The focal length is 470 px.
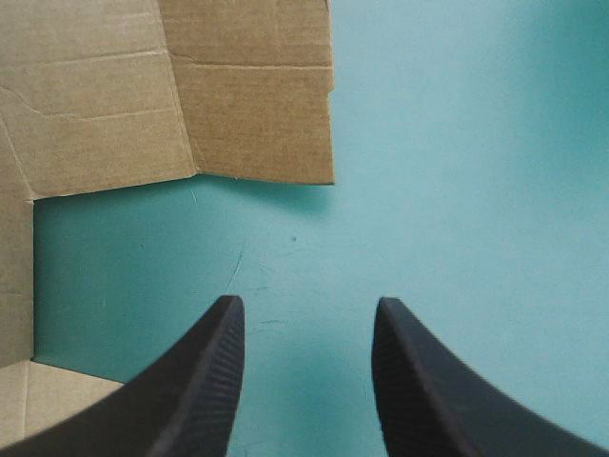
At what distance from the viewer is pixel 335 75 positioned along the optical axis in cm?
35.2

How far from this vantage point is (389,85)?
0.349 meters

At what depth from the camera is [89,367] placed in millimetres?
289

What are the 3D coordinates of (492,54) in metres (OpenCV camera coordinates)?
(0.142, -0.115, 0.357)

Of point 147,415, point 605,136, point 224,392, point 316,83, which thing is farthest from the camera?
point 605,136

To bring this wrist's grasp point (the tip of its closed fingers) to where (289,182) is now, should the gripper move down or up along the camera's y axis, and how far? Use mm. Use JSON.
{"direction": "up", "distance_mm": 48}

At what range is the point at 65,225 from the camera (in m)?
0.318

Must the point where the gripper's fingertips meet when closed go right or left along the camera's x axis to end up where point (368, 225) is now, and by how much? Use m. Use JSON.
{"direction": "right", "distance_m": 0.042}

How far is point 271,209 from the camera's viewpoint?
319 millimetres

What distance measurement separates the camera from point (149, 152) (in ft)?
1.027

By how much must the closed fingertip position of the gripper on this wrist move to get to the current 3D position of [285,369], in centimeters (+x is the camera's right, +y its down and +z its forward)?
(-1.2, 6.7, 16.4)

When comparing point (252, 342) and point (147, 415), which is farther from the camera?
point (252, 342)

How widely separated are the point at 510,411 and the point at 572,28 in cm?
38.1

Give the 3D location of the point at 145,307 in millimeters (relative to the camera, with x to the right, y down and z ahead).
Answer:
(-100, 64, 299)

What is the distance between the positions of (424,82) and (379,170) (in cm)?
8.0

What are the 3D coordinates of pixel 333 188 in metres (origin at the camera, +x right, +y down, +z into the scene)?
(0.021, -0.013, 0.324)

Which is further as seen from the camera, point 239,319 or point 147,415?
point 239,319

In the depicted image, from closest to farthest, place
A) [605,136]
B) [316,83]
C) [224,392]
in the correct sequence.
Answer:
1. [224,392]
2. [316,83]
3. [605,136]

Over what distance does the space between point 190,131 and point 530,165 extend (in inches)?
9.19

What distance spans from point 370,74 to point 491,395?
0.999 ft

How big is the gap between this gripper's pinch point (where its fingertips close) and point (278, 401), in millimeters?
180

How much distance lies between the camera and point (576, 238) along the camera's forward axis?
0.312 metres

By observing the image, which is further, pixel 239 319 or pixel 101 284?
pixel 101 284

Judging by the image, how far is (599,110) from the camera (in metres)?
0.342

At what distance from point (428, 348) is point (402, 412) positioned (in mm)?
14

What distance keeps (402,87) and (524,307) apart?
0.173 metres

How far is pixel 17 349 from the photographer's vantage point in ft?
0.937
